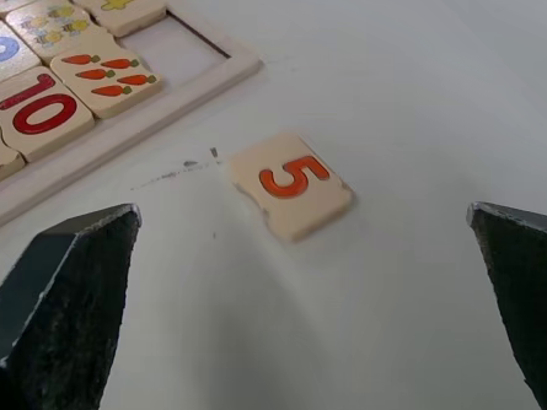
Estimate the distance between the camera and the spot at (232, 306). A rough figure will do.
Depth: 13 cm.
Report the point-to-point distance between the spot at (240, 247) and the spot at (177, 171). A rough figure will do.
It's about 3 cm.
Find which of the spot at (177, 171) and the spot at (208, 346) lies farther from the camera.
The spot at (177, 171) is the more distant one.
